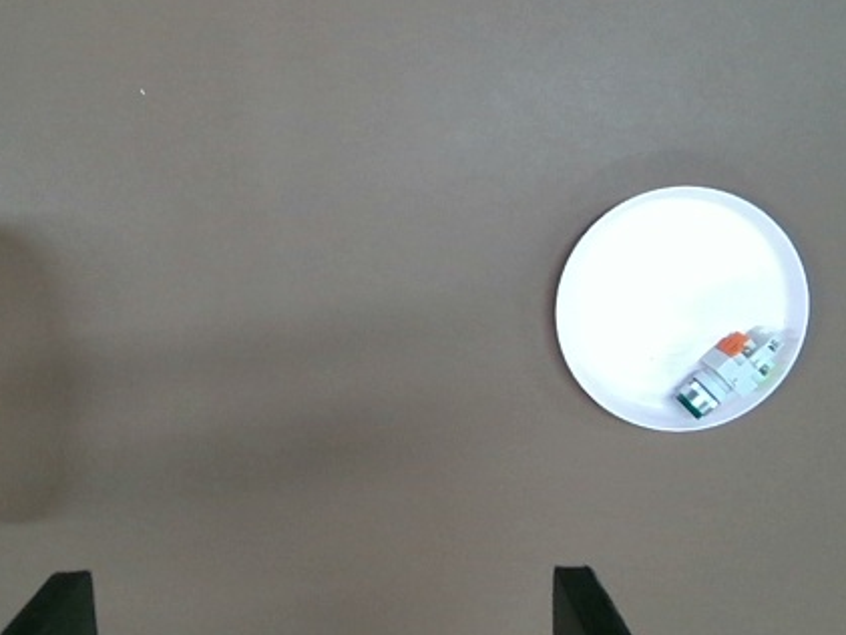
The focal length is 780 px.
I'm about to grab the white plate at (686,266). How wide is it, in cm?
18.4 cm
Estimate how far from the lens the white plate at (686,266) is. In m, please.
0.584 m
